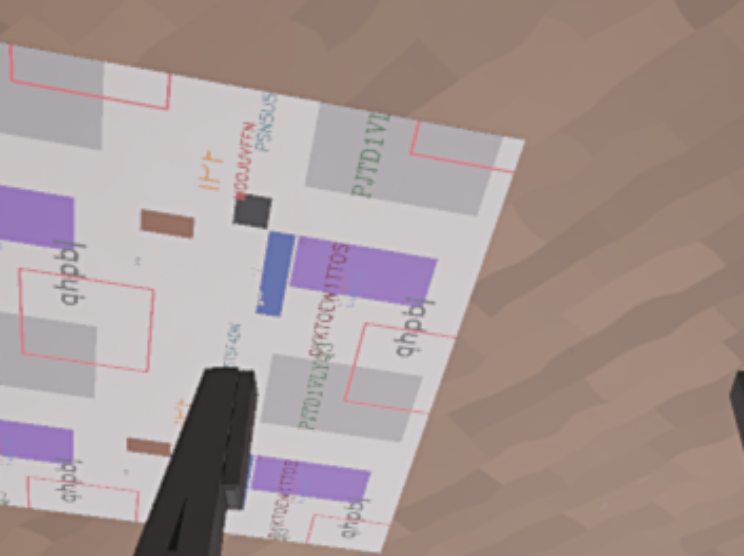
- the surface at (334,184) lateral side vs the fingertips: left
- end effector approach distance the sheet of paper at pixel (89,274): 14.9 cm
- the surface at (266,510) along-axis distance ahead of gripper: 14.4 cm
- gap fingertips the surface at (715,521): 31.6 cm
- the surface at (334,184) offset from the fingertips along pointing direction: 15.0 cm
